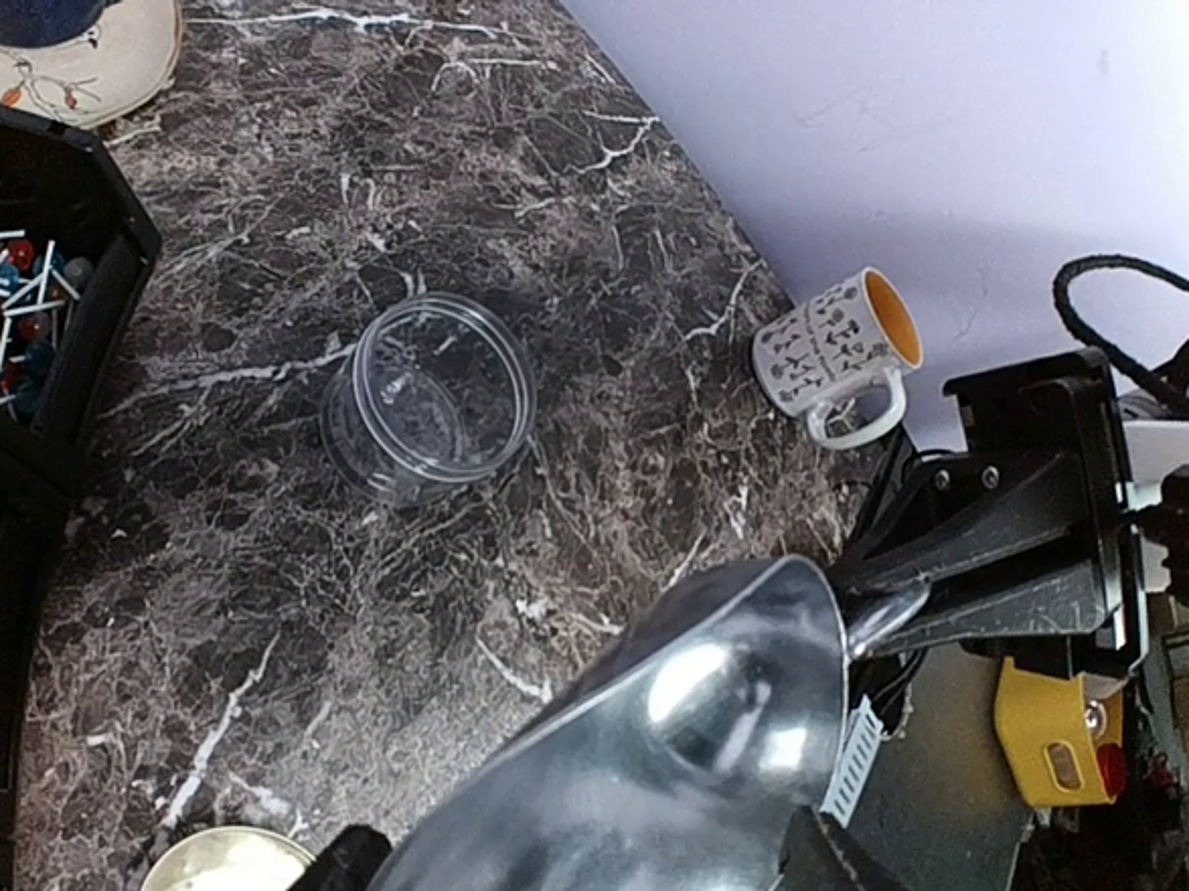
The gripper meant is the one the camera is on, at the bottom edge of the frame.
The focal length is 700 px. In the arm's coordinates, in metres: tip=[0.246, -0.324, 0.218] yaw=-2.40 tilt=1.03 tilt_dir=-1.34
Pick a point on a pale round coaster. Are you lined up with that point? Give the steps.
Pale round coaster: pixel (98, 75)
Going straight down, the gripper lands at: (265, 798)
Error right in the picture ≈ -0.173 m
Error up in the picture ≈ 0.322 m
Picture right, in the arm's axes = (cos(yaw), sin(yaw)) = (cos(-2.40), sin(-2.40)) = (-0.737, -0.675)
Picture up, in the arm's axes = (-sin(yaw), cos(yaw)) = (0.675, -0.737)
Move = error right × picture right + error up × picture up = -0.173 × (-0.737, -0.675) + 0.322 × (0.675, -0.737) = (0.345, -0.121) m
Target = tip + move = (0.246, -0.324) + (0.345, -0.121) = (0.591, -0.445) m
Length of the move = √(0.345² + (-0.121)²) = 0.366 m
Lined up (within 0.02 m)? 0.366 ≥ 0.02, so no
